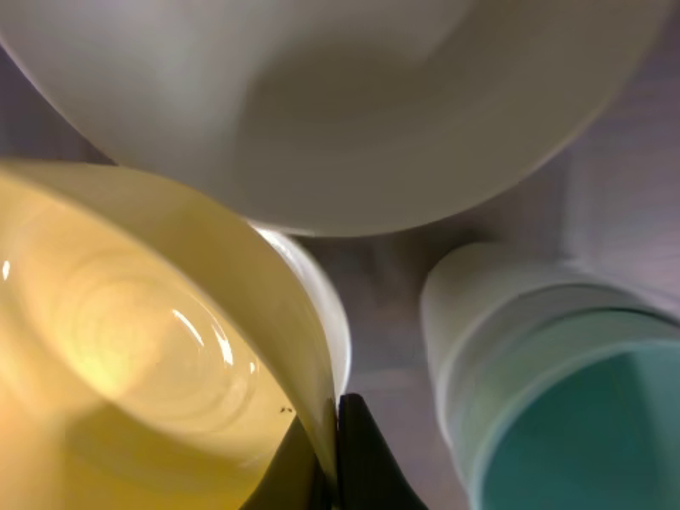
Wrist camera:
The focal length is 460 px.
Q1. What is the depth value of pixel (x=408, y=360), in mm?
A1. About 243 mm

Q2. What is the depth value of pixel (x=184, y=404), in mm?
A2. About 132 mm

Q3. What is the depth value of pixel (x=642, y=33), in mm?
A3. About 128 mm

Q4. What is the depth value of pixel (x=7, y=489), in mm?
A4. About 120 mm

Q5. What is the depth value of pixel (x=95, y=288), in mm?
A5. About 122 mm

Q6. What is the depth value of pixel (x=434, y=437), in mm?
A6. About 257 mm

